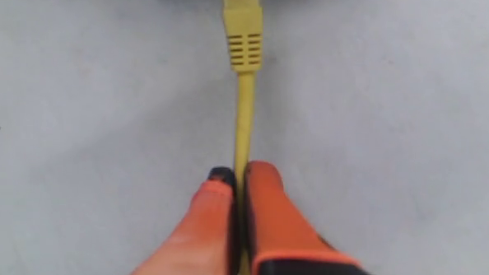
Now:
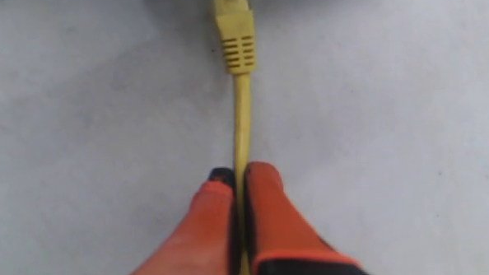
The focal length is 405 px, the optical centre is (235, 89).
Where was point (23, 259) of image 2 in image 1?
[80, 217]
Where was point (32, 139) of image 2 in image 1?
[88, 113]
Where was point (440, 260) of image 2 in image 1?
out of view
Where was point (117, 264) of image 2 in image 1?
[156, 229]
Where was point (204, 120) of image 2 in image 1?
[229, 97]
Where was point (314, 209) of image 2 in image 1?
[347, 189]
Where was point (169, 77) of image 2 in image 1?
[196, 59]
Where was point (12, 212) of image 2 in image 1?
[73, 174]
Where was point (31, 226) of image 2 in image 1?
[87, 187]
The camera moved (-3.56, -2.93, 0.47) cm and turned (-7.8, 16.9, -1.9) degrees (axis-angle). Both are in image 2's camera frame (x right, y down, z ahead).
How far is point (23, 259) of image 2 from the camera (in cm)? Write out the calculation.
Same point in image 1: (80, 217)
Lens distortion: small
Without the rotation = (80, 217) rotated by (7.8, -16.9, 1.9) degrees = (-75, 167)
Parallax in x = -75 - 23 = -98 px
Pixels from centre = -75 - 235 = -310 px
Depth = (focal length × move right - pixels from centre × move ahead) / parallax = (405 × (-3.56) - (-310) × 0.47) / (-98) = (-1441.8 - (-145.7)) / (-98) = -1296.1 / (-98) = 13.2 cm
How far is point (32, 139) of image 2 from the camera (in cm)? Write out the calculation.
Same point in image 1: (88, 113)
Lens distortion: small
Without the rotation = (88, 113) rotated by (7.8, -16.9, 1.9) degrees = (-69, 49)
Parallax in x = -69 - 32 = -101 px
Pixels from centre = -69 - 235 = -304 px
Depth = (focal length × move right - pixels from centre × move ahead) / parallax = (405 × (-3.56) - (-304) × 0.47) / (-101) = (-1441.8 - (-142.88)) / (-101) = -1298.92 / (-101) = 12.9 cm
